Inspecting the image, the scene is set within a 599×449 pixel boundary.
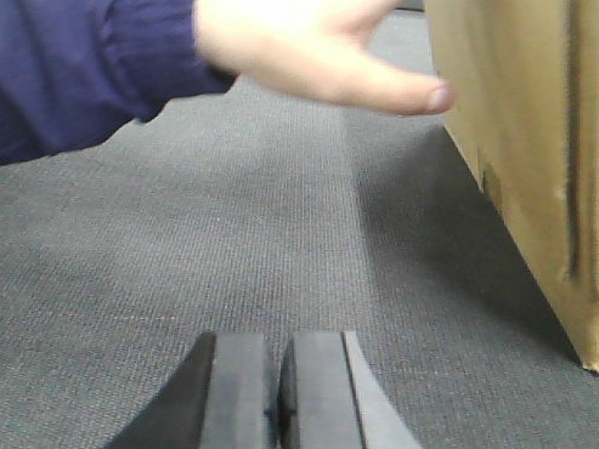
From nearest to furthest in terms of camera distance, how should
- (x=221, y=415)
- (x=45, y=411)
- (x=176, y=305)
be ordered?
(x=221, y=415) → (x=45, y=411) → (x=176, y=305)

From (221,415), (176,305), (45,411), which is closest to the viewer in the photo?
(221,415)

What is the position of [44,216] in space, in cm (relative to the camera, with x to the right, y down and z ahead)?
(-16.0, -0.5, 36.9)

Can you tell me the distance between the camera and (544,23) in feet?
0.758

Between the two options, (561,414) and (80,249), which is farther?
(80,249)

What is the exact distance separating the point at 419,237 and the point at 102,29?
0.226m

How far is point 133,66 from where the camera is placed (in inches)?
10.19

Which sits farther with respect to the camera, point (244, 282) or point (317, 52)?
point (244, 282)

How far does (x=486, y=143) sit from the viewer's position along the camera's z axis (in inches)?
15.05

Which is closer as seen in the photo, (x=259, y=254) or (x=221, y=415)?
(x=221, y=415)

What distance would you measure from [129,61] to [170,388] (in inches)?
7.89

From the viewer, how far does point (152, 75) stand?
26.2 cm

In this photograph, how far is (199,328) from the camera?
297 millimetres

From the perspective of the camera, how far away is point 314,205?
0.408 metres

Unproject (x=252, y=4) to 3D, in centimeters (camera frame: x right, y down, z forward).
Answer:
(-2.0, -9.1, 24.4)

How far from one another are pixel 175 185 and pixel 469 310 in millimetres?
212

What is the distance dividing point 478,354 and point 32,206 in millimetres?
278

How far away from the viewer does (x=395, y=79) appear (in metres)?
0.266

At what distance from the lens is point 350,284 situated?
336 mm

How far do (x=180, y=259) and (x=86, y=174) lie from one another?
0.124m

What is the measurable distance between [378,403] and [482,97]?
0.300 meters

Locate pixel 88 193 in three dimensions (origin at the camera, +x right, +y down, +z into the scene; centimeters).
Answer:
(-14.2, -2.1, 39.7)

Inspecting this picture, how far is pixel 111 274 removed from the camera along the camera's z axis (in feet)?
1.069
